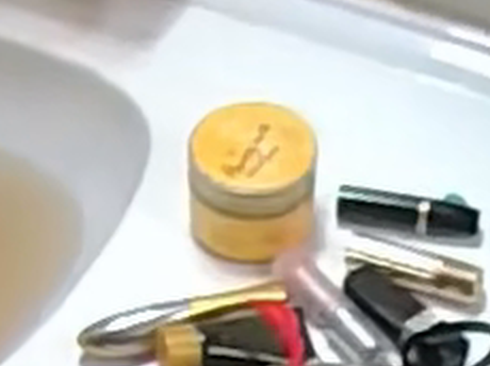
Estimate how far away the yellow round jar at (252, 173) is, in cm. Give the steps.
Edge pixels: (252, 101), (252, 265)
True span ≈ 9.0 cm
Span in the image = 265 - 101 = 164 px
Focal length ≈ 1390 px
Distance = focal length × true span / span in the image = 1390 × 9.0 / 164 = 76.3 cm
